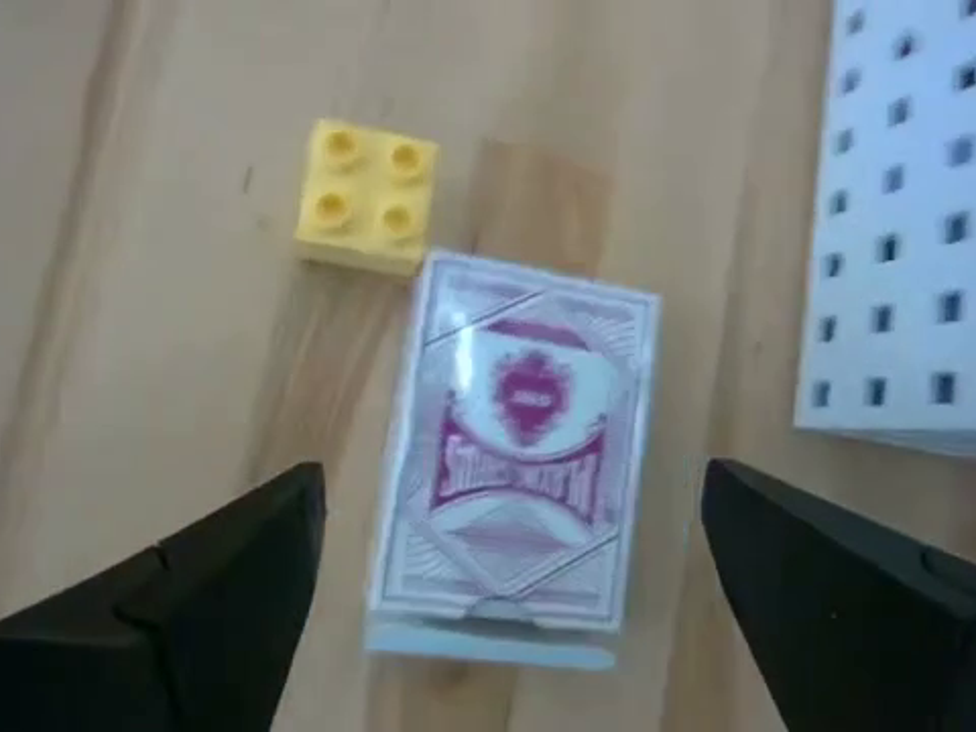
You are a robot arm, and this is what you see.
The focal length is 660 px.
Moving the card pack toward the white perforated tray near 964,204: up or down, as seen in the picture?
up

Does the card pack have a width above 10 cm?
no

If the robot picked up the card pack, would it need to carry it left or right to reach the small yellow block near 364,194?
left

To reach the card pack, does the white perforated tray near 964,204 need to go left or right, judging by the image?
left

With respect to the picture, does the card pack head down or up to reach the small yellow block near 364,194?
up

